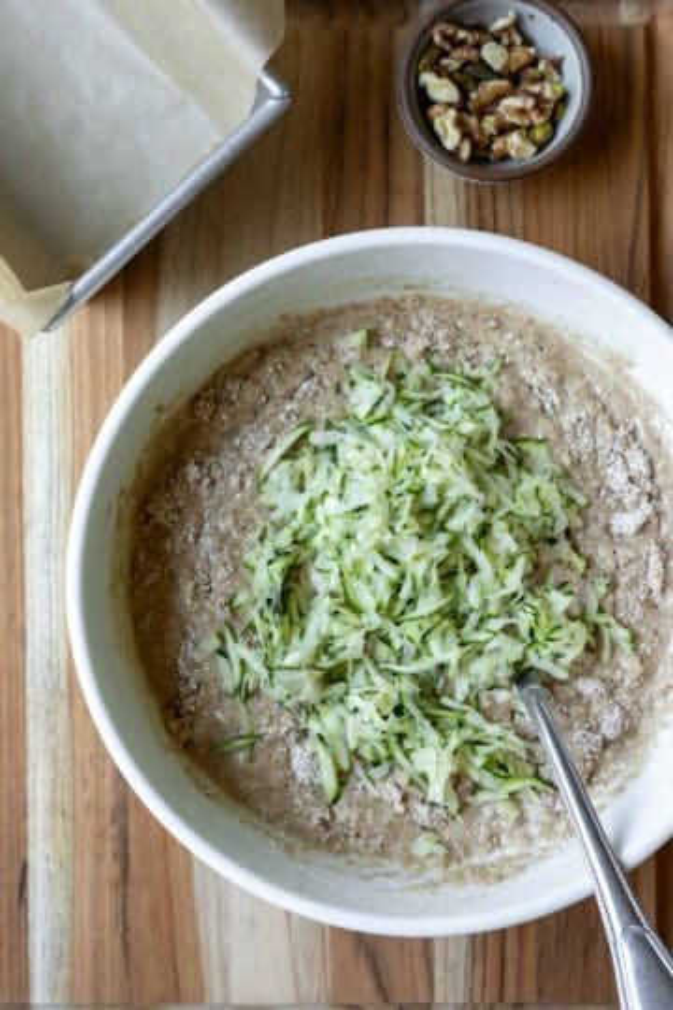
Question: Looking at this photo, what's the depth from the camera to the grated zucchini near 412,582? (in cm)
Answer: 76.3 cm.

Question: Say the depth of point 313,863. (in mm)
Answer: 778 mm.

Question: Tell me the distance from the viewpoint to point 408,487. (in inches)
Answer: 30.0 in.

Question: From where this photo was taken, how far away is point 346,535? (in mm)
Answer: 768 mm.

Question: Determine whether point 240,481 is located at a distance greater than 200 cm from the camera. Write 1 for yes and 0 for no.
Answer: 0

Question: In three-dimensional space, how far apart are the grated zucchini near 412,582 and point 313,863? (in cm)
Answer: 10.7 cm.

